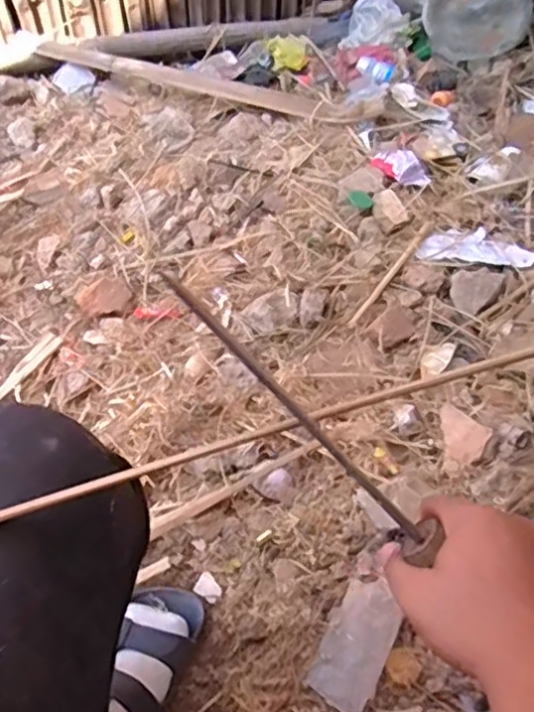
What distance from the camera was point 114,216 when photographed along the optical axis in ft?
3.651

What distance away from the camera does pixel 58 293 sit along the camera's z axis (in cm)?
103.2

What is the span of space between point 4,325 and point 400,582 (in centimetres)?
83.2

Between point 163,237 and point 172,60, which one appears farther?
point 172,60

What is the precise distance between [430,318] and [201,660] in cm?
56.7

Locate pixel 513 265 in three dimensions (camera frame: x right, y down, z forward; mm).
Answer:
(394, -144, 1032)

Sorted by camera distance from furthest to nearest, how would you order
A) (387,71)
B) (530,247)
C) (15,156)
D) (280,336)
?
(387,71)
(15,156)
(530,247)
(280,336)

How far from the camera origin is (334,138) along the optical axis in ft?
4.006

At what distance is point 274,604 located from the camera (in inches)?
29.80

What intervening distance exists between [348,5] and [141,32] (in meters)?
0.462

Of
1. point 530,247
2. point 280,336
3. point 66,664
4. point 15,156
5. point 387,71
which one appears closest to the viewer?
point 66,664

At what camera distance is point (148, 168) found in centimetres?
117.1

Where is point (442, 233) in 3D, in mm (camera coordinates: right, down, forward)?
(292, -203, 1082)

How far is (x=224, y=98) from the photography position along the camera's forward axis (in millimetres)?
1301

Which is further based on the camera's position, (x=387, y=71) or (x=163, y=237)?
(x=387, y=71)

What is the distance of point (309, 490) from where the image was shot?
32.56 inches

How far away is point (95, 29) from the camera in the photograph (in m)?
1.321

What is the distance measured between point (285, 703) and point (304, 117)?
0.998 m

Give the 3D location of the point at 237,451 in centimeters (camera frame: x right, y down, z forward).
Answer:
(-3.8, 12.3, 83.5)

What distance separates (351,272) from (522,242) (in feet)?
1.003

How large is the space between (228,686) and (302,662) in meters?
0.087

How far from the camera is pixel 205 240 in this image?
1076 mm

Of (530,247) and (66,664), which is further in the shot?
(530,247)
